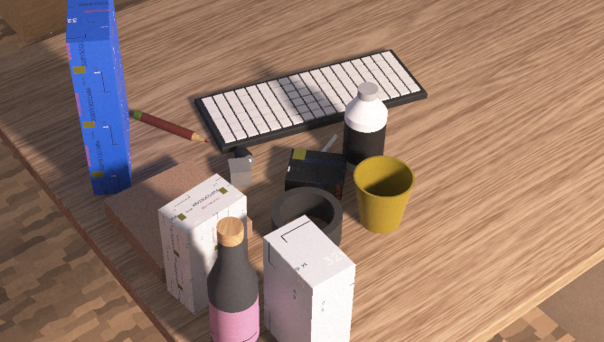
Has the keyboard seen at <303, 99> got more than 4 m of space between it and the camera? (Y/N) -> N
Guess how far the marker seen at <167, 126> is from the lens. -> Approximately 1.53 m
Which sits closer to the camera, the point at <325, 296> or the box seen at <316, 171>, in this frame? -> The point at <325, 296>
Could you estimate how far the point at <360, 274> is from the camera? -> Approximately 1.34 m
